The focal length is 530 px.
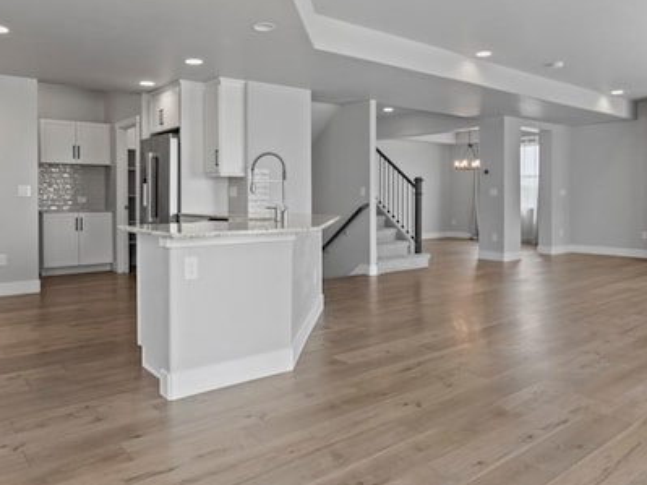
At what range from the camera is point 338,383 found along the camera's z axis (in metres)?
3.23

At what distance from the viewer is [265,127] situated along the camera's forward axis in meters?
6.20

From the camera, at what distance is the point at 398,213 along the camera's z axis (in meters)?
10.9

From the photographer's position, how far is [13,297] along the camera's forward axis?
5.74m

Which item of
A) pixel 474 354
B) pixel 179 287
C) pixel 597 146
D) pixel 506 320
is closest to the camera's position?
pixel 179 287

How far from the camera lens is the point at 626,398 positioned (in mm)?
3041

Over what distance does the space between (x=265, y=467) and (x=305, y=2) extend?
3242 mm

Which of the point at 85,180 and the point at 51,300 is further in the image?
the point at 85,180

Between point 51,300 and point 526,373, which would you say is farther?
point 51,300

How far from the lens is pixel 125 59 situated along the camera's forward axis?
4954 mm

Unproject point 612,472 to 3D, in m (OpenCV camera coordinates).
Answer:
(1.18, 0.94, 2.26)

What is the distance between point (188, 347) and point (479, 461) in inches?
64.1

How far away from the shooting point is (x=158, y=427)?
104 inches

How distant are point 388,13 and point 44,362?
12.7ft

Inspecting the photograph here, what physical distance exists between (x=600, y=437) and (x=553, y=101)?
6016 mm

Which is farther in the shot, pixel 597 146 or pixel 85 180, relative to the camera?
pixel 597 146

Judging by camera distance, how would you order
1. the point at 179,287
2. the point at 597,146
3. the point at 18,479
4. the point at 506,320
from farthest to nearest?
the point at 597,146, the point at 506,320, the point at 179,287, the point at 18,479

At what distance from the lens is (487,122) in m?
9.20

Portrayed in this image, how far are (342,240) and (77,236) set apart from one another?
12.4 ft

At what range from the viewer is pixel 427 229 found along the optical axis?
13.4 meters

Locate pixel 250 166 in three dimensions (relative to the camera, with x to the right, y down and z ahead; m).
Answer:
(-0.87, -0.91, 6.15)

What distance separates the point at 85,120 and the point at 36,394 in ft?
18.7

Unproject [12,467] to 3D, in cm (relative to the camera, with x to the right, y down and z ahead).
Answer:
(-131, 94, 225)
